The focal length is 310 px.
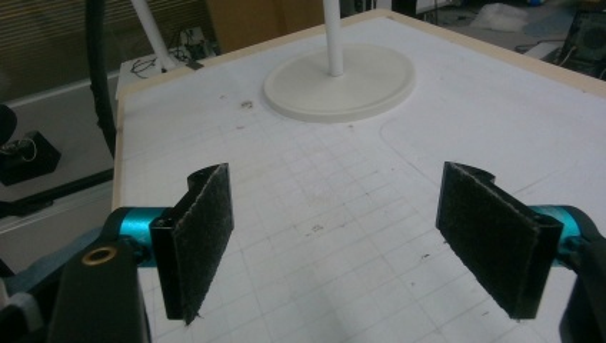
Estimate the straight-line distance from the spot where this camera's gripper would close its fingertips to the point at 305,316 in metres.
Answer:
0.129

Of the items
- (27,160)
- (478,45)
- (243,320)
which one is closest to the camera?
(243,320)

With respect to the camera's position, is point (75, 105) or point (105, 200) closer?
point (105, 200)

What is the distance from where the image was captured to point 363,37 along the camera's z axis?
0.554 m

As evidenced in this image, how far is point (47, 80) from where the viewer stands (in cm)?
232.2

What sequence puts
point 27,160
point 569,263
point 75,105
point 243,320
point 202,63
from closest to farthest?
point 569,263 < point 243,320 < point 202,63 < point 27,160 < point 75,105

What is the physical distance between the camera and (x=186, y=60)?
6.982ft

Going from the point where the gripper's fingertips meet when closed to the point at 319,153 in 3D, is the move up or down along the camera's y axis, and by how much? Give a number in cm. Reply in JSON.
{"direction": "up", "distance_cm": 2.4}

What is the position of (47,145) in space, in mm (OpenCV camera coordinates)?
(-1315, -131, 1585)

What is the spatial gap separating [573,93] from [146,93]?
0.591 metres

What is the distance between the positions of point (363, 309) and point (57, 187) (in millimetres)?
1621

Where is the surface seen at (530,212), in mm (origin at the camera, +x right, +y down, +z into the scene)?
(51, 9, 68)

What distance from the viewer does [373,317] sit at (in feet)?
0.648

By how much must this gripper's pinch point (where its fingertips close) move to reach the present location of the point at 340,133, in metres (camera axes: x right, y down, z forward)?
(0.033, -0.048, 0.236)

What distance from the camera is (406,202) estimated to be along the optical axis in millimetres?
263

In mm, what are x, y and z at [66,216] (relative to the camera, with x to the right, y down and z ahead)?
(-967, 188, 1257)

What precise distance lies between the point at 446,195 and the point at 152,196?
297 millimetres

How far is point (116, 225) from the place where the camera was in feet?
0.239

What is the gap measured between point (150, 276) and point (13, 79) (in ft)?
9.489

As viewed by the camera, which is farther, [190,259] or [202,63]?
[202,63]

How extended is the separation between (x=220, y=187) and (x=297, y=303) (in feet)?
0.480

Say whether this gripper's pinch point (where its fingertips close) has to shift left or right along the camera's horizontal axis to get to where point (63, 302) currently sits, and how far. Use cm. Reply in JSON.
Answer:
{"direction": "left", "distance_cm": 4.6}

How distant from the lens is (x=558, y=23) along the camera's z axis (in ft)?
6.430

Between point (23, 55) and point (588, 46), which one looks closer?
point (588, 46)

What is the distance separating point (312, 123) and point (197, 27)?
7.539 feet

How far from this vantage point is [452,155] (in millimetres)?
298

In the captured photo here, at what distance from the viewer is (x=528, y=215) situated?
0.067 meters
